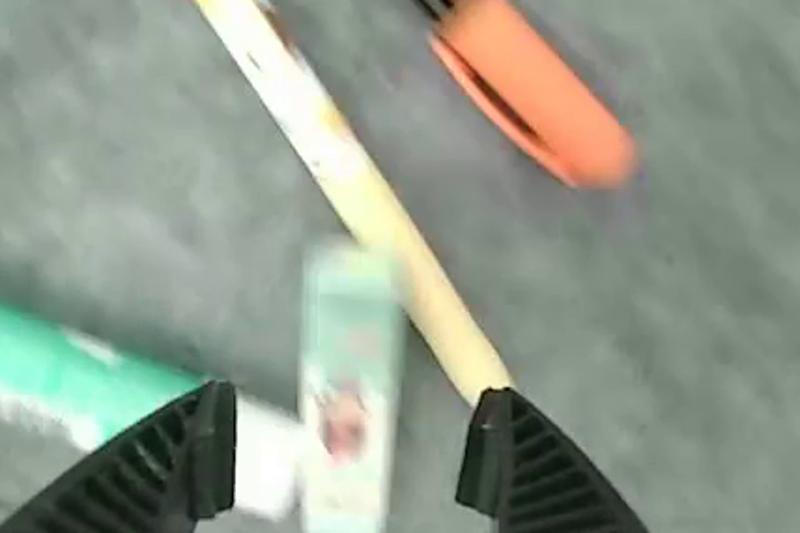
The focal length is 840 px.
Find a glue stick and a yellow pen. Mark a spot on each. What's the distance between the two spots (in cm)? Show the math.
Glue stick: at (49, 371), depth ≈ 15.7 cm
Yellow pen: at (290, 107), depth ≈ 15.2 cm
Offset across the image ≈ 6.6 cm
Depth offset = 15.7 − 15.2 = 0.5 cm
Total distance = √(offset across the image² + depth offset²) = √(6.6² + 0.5²) = 6.6 cm
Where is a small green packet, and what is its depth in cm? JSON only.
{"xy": [350, 389], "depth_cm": 15.7}
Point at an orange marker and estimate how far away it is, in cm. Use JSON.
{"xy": [496, 49], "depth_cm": 15.1}
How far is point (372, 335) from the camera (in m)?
0.15
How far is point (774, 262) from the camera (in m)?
0.18
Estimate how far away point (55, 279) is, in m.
0.17
